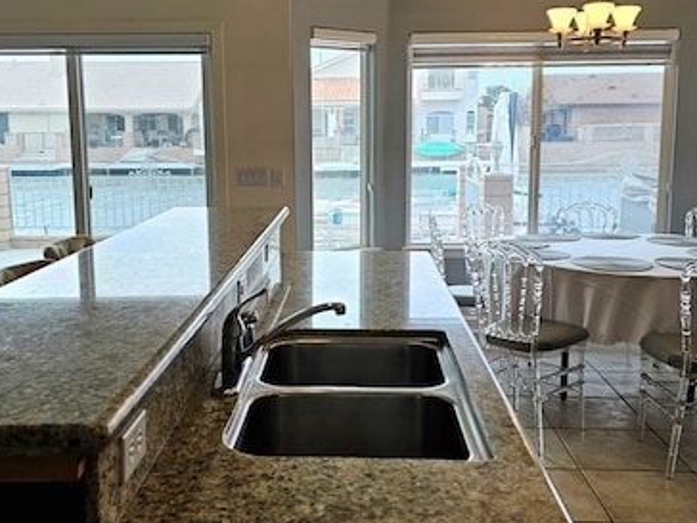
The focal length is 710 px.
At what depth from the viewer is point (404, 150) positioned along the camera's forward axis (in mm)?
5276

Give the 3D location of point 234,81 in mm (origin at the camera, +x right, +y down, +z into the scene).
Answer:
(-720, -1134, 4422)

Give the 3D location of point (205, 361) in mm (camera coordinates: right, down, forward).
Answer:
(-318, 221, 1580)

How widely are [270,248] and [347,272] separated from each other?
1.09ft

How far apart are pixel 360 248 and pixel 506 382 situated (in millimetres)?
1631

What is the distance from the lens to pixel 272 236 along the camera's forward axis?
106 inches

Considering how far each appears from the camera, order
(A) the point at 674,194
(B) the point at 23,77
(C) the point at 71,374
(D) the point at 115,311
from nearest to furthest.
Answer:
1. (C) the point at 71,374
2. (D) the point at 115,311
3. (B) the point at 23,77
4. (A) the point at 674,194

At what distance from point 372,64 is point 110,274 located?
3.80 metres

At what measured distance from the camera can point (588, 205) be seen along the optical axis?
512 centimetres

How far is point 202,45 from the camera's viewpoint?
4.39 meters

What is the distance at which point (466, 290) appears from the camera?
446 centimetres

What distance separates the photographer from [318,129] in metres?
4.90

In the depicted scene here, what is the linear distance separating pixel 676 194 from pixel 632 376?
1706 millimetres

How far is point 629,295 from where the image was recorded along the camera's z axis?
3.41m

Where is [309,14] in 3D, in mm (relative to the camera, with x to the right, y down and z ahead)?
(-256, -1599, 4555)

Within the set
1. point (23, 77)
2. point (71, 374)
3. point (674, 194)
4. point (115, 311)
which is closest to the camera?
point (71, 374)

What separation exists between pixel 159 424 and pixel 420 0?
4.50 m

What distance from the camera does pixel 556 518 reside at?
1.04 m

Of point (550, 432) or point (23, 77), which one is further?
point (23, 77)

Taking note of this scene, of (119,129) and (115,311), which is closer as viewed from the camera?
(115,311)

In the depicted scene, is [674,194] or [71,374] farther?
[674,194]

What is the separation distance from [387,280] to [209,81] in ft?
7.85

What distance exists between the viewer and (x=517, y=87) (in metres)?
5.31
